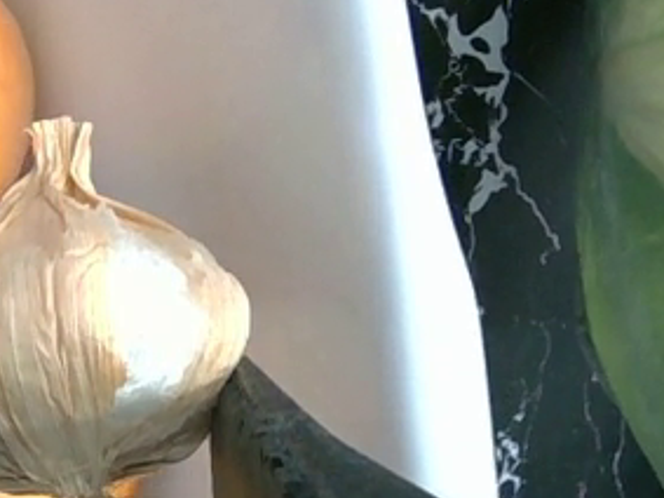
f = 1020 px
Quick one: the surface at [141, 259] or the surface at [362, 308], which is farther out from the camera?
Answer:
The surface at [362, 308].
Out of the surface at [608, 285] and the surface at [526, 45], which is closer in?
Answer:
The surface at [608, 285].
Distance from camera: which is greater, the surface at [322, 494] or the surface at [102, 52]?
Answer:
The surface at [102, 52].
